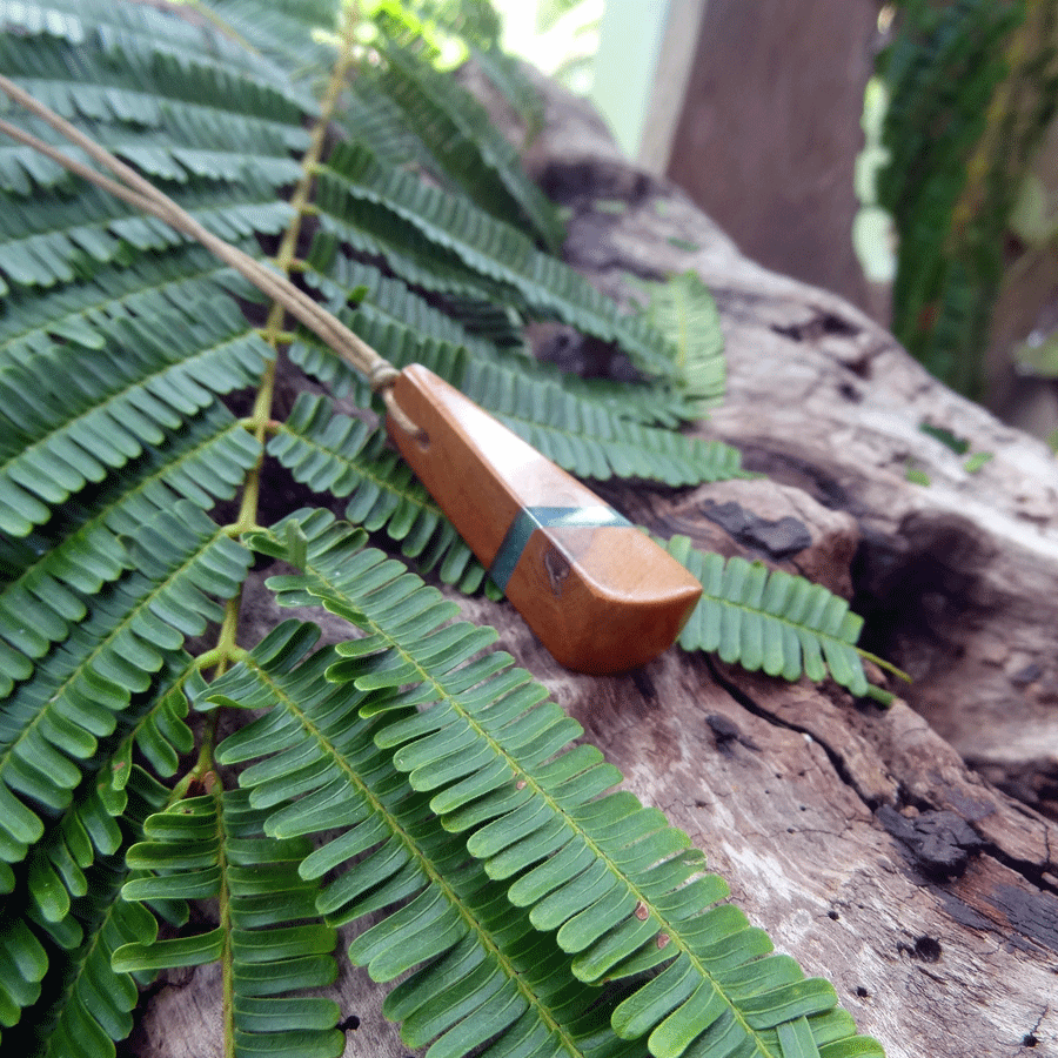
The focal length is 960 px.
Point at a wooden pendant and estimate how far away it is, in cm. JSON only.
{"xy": [542, 534], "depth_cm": 10.3}
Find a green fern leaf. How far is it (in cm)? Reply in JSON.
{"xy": [453, 332], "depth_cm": 13.7}
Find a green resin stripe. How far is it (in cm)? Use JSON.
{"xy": [544, 522], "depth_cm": 10.4}
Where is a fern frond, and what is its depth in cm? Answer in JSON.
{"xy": [537, 407], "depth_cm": 12.7}
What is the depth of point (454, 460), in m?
0.110
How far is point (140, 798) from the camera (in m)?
0.088
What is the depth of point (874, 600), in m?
0.156
